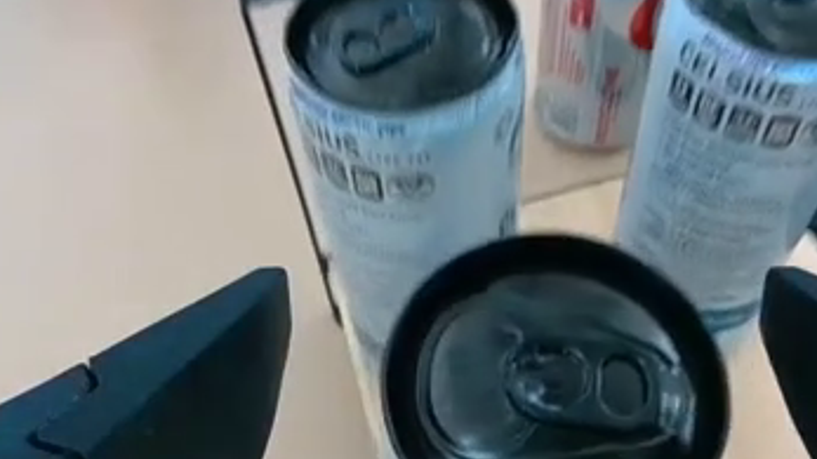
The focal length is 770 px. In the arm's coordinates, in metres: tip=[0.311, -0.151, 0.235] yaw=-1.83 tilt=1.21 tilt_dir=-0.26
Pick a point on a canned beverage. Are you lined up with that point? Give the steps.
Canned beverage: at (787, 12)
Going straight down, the gripper lands at: (521, 374)
Error right in the picture ≈ 0.068 m
Error up in the picture ≈ 0.091 m
Picture right, in the arm's axes = (cos(yaw), sin(yaw)) = (cos(-1.83), sin(-1.83)) = (-0.256, -0.967)
Picture up, in the arm's axes = (-sin(yaw), cos(yaw)) = (0.967, -0.256)
Move = error right · picture right + error up · picture up = 0.068 · (-0.256, -0.967) + 0.091 · (0.967, -0.256) = (0.071, -0.089) m
New position = tip + move = (0.311, -0.151) + (0.071, -0.089) = (0.382, -0.240) m
Length of the move = √(0.071² + (-0.089)²) = 0.114 m
Lined up (within 0.02 m)? 0.114 ≥ 0.02, so no
